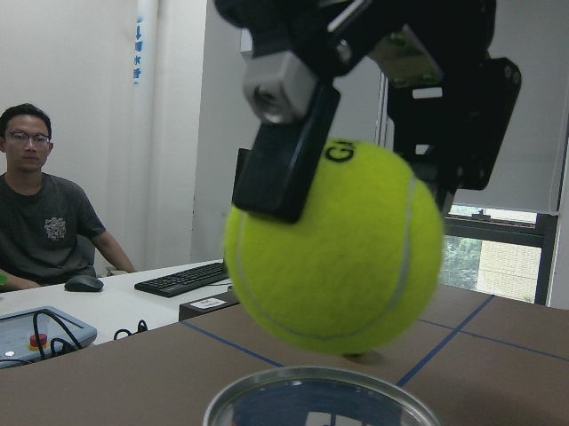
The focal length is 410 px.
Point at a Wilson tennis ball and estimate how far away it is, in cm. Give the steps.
Pixel: (339, 280)
Opposite edges: (250, 314), (430, 193)
Size in pixels = sqrt((430 - 250)**2 + (314 - 193)**2) = 217 px
Real size ~ 7.0 cm
Distance from the camera = focal length * real size / size in pixels = 410 * 7.0 / 217 = 13.2 cm
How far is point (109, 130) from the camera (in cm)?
259.8
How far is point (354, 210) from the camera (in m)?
0.12
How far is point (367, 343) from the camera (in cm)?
13.4
